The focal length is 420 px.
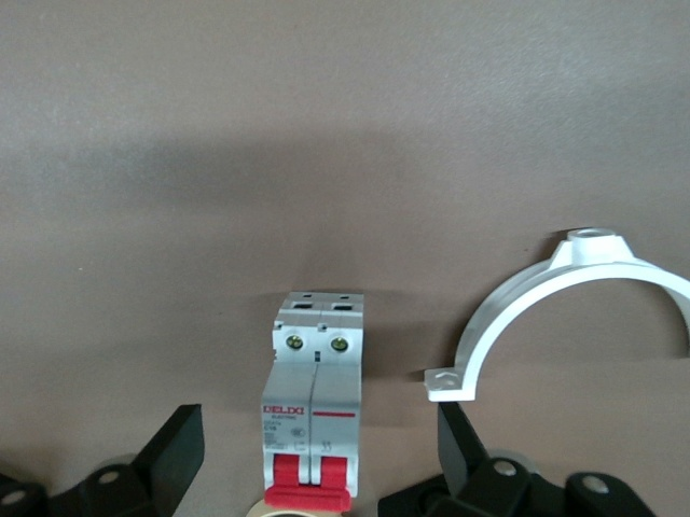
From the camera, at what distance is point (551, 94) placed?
0.17 metres

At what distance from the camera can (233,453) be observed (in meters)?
0.23

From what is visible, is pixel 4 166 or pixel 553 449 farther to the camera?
pixel 553 449

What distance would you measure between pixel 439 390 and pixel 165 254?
14.5 cm

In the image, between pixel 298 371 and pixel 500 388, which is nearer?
pixel 298 371

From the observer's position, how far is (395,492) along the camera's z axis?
0.776 ft

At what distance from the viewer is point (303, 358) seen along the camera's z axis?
0.542 ft

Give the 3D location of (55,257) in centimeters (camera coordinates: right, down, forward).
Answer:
(-14.4, -0.1, 20.4)

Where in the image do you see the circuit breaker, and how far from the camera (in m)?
[314,425], 0.148 m

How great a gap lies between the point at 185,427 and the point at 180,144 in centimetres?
11.9

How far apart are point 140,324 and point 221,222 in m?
0.07

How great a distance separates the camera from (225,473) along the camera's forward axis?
23.9cm

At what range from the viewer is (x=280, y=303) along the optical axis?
0.674 ft

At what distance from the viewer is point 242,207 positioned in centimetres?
19.2

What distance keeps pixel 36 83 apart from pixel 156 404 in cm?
16.6

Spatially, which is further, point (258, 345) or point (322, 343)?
point (258, 345)

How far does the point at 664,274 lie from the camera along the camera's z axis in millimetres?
173

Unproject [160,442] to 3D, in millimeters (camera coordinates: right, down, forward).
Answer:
(-56, 54, 123)
